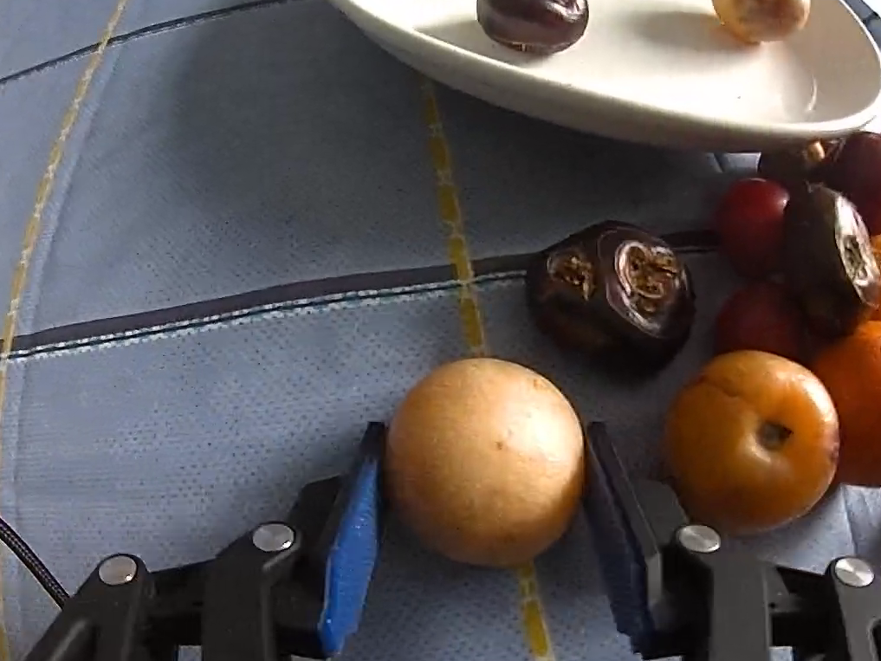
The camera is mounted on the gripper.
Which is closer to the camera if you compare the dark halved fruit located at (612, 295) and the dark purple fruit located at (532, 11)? The dark halved fruit, it seems.
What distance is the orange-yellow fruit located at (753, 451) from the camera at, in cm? That's 10.2 cm.
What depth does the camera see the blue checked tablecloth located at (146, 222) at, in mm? Close to 150 mm.
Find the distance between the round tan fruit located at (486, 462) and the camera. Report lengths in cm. I'd estimate 9.7 cm.
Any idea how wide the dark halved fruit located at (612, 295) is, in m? 0.045 m or so.
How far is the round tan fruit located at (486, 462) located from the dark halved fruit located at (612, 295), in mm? approx 54 mm
